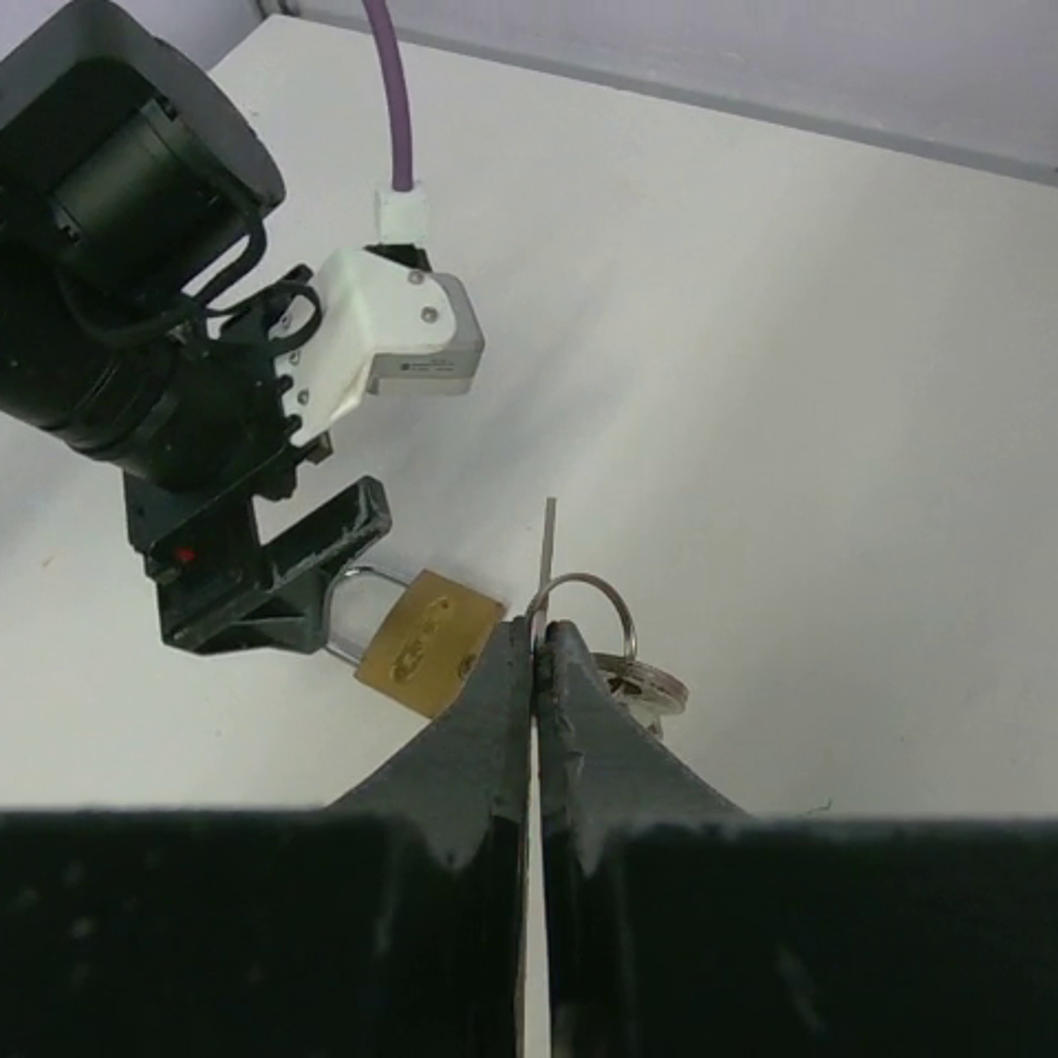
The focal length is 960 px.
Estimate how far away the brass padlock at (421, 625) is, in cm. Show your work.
Real span ≈ 6.4 cm
Edge pixels: (383, 692), (448, 580)
Span in pixels = √((448 − 383)² + (692 − 580)²) = 129 px
Depth = focal length × real span ÷ span in pixels = 960 × 6.4 ÷ 129 = 47.6 cm
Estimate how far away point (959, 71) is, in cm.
56.6
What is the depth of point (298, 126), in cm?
75.9
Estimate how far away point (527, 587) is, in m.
0.49
